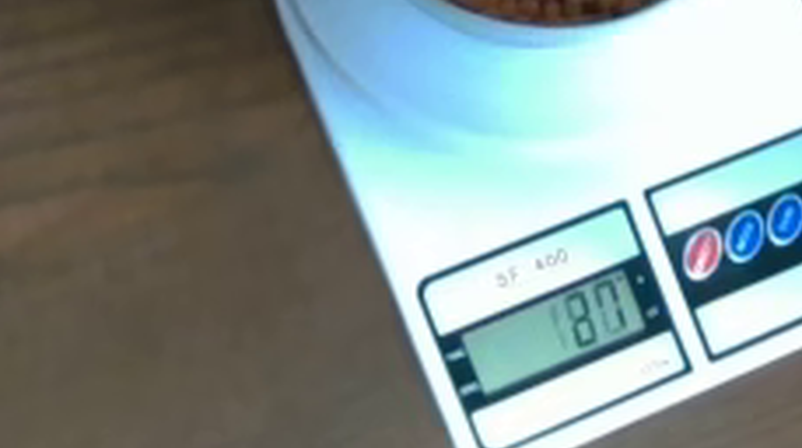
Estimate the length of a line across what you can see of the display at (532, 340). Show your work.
Real size ≈ 5.2 cm
Endpoints: (475, 365), (636, 298)
Apparent size = √((636 − 475)² + (365 − 298)²) = 174 px
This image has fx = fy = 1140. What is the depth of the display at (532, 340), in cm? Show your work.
Distance from the camera = focal length × real size ÷ apparent size = 1140 × 5.2 ÷ 174 = 34.1 cm
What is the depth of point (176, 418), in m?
0.332
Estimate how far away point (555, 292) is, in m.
0.335
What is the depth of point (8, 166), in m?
0.336
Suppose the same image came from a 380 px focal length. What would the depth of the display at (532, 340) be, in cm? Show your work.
Distance from the camera = focal length × real size ÷ apparent size = 380 × 5.2 ÷ 174 = 11.4 cm
